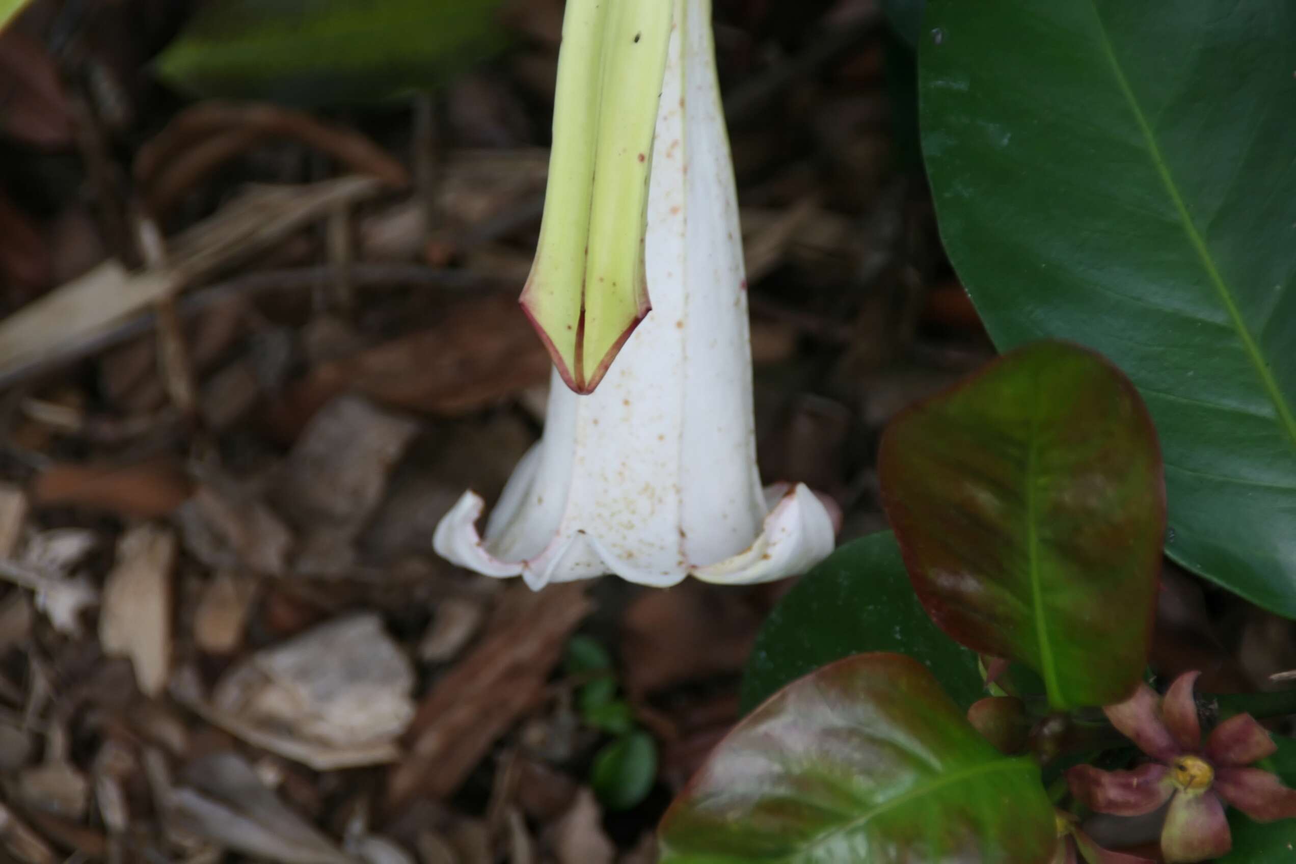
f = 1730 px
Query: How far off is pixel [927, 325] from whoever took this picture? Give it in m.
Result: 0.468 m
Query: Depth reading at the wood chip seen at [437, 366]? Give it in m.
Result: 0.459 m
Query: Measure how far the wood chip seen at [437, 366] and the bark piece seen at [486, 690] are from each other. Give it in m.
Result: 0.089 m
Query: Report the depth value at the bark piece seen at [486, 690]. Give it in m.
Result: 0.427 m
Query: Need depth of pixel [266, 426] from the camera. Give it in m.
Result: 0.471 m
